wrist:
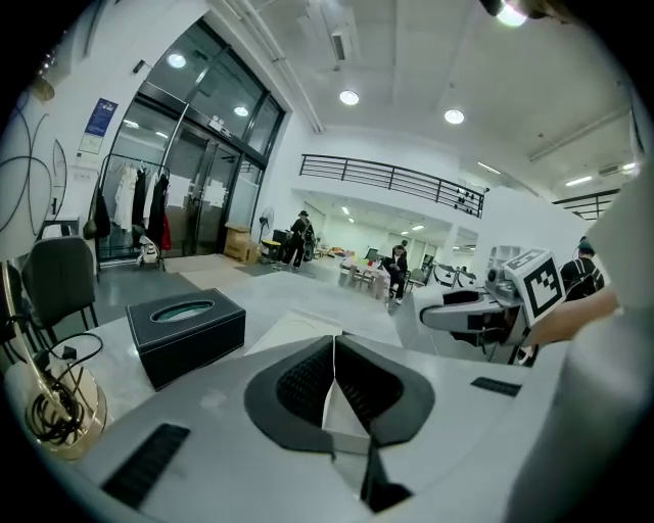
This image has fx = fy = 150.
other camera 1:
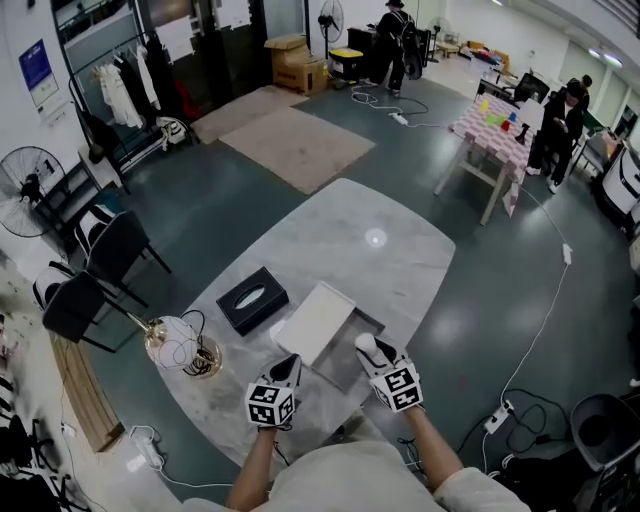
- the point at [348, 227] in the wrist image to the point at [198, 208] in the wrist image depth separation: 493 centimeters
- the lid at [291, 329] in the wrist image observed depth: 29 centimeters
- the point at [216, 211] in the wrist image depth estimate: 282 centimeters
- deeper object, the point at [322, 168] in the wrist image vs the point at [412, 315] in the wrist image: the point at [322, 168] in the wrist image
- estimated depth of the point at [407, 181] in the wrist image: 407 centimeters
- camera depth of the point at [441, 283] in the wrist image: 334 centimeters
